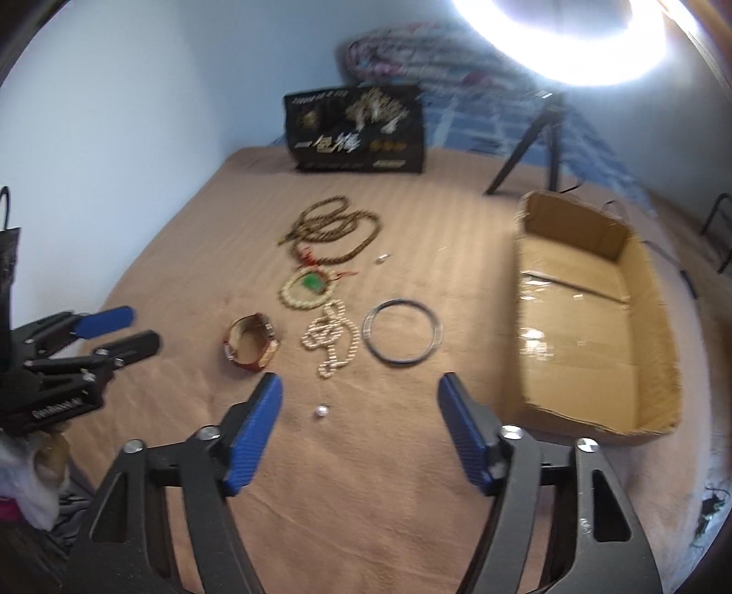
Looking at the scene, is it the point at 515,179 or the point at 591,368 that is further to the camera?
the point at 515,179

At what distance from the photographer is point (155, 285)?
0.356m

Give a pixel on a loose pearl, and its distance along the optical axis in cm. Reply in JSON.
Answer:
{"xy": [321, 411], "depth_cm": 21.7}

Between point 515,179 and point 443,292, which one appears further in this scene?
point 515,179

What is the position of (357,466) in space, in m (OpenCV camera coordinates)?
(-0.001, 0.125, 0.191)

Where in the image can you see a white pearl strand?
(330,337)

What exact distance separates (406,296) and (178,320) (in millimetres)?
282

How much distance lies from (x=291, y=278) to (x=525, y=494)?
0.992 feet

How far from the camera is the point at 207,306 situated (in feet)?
1.027

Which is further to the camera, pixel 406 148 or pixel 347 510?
pixel 406 148

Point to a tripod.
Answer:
[530, 146]

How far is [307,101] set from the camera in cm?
37.0

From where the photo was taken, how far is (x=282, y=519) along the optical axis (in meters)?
0.169

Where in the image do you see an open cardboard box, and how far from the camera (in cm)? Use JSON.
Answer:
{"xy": [594, 320], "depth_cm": 21.8}

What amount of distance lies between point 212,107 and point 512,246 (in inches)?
26.22

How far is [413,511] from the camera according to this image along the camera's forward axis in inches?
6.44

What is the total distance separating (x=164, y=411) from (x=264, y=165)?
502 mm

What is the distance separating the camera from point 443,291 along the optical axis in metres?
0.276

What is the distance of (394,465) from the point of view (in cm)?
18.7

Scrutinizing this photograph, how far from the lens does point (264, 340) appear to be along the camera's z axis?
27.0 centimetres

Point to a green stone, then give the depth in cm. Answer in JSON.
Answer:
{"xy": [314, 283], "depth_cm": 30.7}

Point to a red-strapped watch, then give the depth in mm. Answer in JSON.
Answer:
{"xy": [250, 342], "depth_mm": 273}

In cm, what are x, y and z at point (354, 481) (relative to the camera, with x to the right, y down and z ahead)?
(-0.4, 13.6, 18.4)
